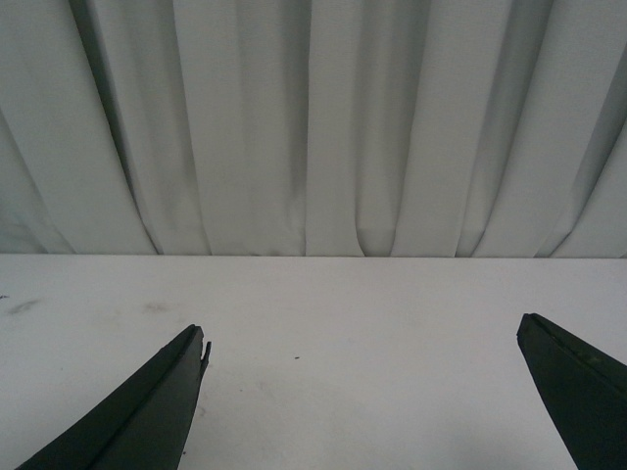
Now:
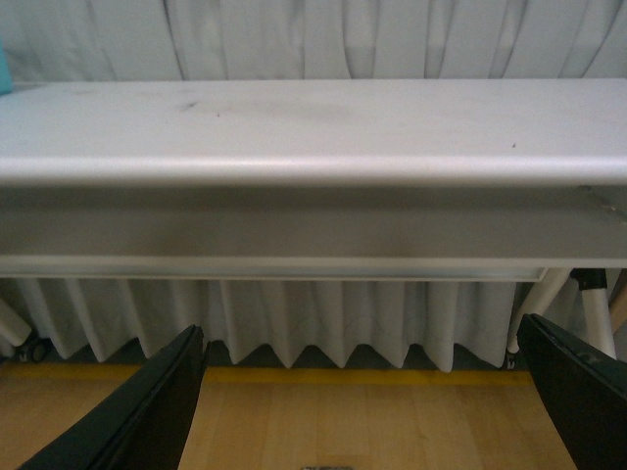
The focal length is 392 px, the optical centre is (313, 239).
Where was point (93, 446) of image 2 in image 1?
on the gripper
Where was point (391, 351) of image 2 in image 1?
hidden
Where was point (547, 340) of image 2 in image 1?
on the gripper
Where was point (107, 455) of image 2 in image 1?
on the gripper
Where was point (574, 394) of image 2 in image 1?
on the gripper
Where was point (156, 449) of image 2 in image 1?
on the gripper
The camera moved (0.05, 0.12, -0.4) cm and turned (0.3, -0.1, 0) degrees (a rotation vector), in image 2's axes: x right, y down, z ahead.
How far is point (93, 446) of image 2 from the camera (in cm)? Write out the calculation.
In image 1: it moves with the camera, so can't triangulate
Depth: about 6.4 cm
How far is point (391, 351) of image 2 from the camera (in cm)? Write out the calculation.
In image 1: hidden, so can't triangulate
Depth: about 90.3 cm
